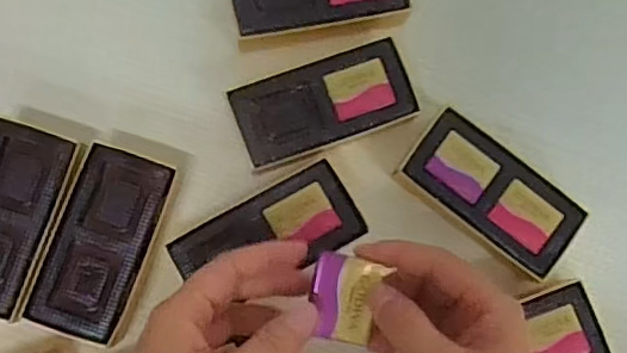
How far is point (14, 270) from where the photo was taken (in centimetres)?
39.7

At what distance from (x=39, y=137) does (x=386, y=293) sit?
0.821ft

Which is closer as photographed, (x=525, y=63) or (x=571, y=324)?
(x=571, y=324)

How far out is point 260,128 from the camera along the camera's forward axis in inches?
16.27

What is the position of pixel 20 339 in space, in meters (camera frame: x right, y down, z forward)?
(-0.183, 0.102, 0.416)

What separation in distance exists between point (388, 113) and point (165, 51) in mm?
159

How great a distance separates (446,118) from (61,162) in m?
0.238

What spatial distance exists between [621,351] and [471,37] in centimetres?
23.3

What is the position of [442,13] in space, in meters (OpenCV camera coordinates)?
(0.090, -0.113, 0.463)

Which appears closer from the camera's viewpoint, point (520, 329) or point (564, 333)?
point (520, 329)

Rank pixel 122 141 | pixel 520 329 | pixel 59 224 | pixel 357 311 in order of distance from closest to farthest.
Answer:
1. pixel 520 329
2. pixel 357 311
3. pixel 59 224
4. pixel 122 141

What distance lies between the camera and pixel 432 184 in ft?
1.360

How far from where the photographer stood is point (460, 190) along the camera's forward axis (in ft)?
1.364

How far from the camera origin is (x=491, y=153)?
1.377ft

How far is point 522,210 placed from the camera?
416 millimetres

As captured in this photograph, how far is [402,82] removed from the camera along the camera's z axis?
421mm

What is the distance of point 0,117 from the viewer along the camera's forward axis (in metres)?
0.411

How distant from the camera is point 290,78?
1.380 ft

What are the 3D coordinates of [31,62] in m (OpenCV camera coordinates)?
(-0.187, -0.076, 0.441)

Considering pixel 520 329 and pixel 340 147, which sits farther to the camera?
pixel 340 147

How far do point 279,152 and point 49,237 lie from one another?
0.147 metres

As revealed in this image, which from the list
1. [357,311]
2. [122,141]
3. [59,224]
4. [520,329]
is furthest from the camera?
[122,141]

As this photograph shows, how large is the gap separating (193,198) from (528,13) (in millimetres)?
267
